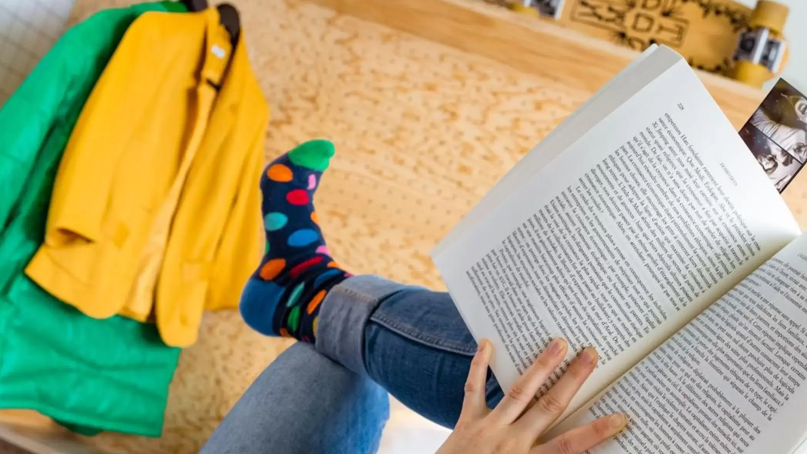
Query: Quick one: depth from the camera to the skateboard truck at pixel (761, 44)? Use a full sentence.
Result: From the look of it, the skateboard truck at pixel (761, 44) is 237 centimetres from the camera.
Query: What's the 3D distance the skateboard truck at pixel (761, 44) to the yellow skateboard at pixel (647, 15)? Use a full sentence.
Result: In the real scene, the skateboard truck at pixel (761, 44) and the yellow skateboard at pixel (647, 15) are separated by 27 centimetres, point to point.
